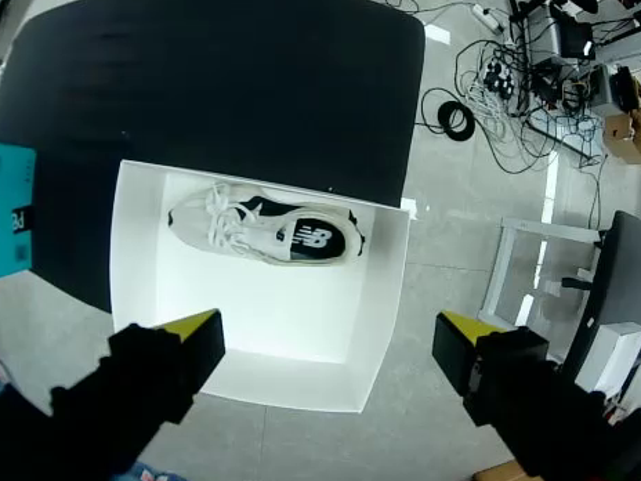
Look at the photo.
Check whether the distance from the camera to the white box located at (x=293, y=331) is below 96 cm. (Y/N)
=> Y
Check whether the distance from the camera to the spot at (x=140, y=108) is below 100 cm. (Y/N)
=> Y
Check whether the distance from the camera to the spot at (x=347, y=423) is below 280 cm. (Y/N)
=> Y
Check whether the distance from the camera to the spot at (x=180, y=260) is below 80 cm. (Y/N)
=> Y
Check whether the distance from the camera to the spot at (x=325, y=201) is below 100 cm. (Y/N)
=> Y
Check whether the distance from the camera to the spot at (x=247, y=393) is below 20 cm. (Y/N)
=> N
